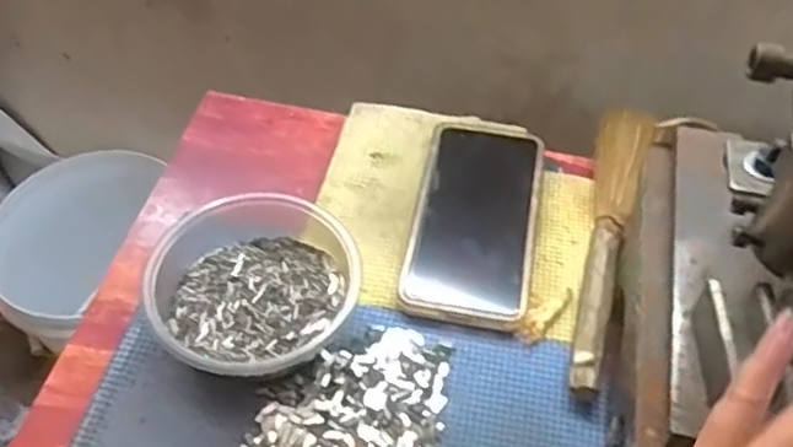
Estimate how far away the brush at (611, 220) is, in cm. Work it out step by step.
Opposite edges: (632, 110), (569, 389)
True size across the line of sight ~ 17.8 cm
Size in pixels = sqrt((632 - 569)**2 + (389 - 110)**2) = 286 px
Focal length ~ 770 px
Depth = focal length * true size / size in pixels = 770 * 17.8 / 286 = 47.9 cm
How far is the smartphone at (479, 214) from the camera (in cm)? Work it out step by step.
Opposite edges: (490, 126), (455, 321)
True size across the line of sight ~ 12.6 cm
Size in pixels = sqrt((490 - 455)**2 + (321 - 126)**2) = 198 px
Depth = focal length * true size / size in pixels = 770 * 12.6 / 198 = 49.0 cm
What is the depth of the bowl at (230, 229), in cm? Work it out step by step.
Opposite edges: (141, 284), (360, 284)
True size across the line of sight ~ 12.4 cm
Size in pixels = 360 - 141 = 219 px
Depth = focal length * true size / size in pixels = 770 * 12.4 / 219 = 43.6 cm
